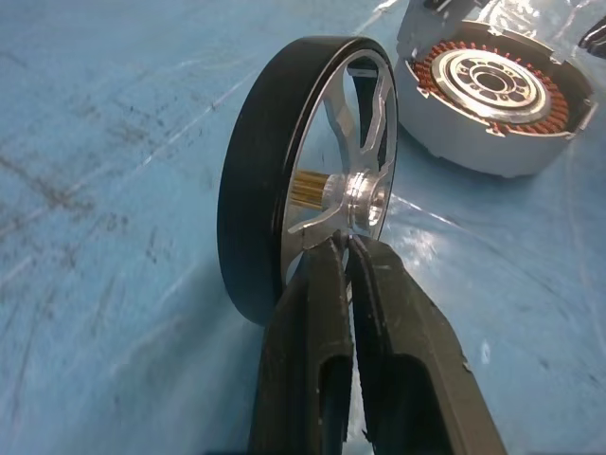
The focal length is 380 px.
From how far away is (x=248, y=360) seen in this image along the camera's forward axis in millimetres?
120

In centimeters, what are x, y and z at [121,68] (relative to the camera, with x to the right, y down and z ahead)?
(-9.6, -8.5, 19.4)

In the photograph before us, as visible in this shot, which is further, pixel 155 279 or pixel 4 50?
pixel 4 50

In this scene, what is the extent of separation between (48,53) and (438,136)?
20.6 centimetres

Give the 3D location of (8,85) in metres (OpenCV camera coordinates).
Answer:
(-0.145, -0.071, 0.180)

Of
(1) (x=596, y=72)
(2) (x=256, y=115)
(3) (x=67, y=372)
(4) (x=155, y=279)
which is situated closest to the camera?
(2) (x=256, y=115)

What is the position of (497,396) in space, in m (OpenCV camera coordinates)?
(0.064, 0.055, 0.121)

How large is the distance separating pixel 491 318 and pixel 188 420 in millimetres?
110

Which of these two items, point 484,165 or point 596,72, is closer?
point 484,165

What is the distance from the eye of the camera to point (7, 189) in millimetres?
146

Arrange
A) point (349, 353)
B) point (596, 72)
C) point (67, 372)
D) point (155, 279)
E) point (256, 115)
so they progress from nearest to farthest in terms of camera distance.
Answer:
point (349, 353) → point (256, 115) → point (67, 372) → point (155, 279) → point (596, 72)

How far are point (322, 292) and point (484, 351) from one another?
0.088 m

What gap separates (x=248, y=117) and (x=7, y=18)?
0.709 ft

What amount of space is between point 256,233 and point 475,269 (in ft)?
0.341

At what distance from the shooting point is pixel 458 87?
17.6 cm

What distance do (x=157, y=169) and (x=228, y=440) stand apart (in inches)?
4.34

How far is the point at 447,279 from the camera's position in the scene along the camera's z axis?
0.478 feet

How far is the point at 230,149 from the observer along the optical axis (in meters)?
0.090

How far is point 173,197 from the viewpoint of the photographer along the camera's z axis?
0.153m

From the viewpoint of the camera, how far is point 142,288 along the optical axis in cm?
13.0

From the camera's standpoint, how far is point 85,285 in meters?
0.128

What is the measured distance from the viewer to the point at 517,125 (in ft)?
0.545
